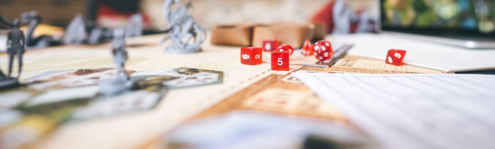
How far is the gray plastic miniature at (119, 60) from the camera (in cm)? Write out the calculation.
Endpoints: (114, 28), (125, 91)
Physical size ≈ 4.7 cm
Size in pixels = √((125 − 114)² + (91 − 28)²) = 64 px
Focal length ≈ 480 px
Distance from the camera = focal length × physical size / size in pixels = 480 × 4.7 / 64 = 35.2 cm
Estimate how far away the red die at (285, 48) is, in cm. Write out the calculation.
Endpoints: (277, 46), (293, 52)
Physical size ≈ 1.8 cm
Size in pixels = √((293 − 277)² + (52 − 46)²) = 17 px
Distance from the camera = focal length × physical size / size in pixels = 480 × 1.8 / 17 = 50.8 cm
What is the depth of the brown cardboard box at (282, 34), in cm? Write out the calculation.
Endpoints: (252, 34), (313, 35)
Physical size ≈ 7.9 cm
Size in pixels = √((313 − 252)² + (35 − 34)²) = 61 px
Distance from the camera = focal length × physical size / size in pixels = 480 × 7.9 / 61 = 62.2 cm
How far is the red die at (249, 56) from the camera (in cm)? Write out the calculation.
Endpoints: (240, 56), (262, 56)
Physical size ≈ 2.2 cm
Size in pixels = 262 − 240 = 22 px
Distance from the camera = focal length × physical size / size in pixels = 480 × 2.2 / 22 = 48.0 cm
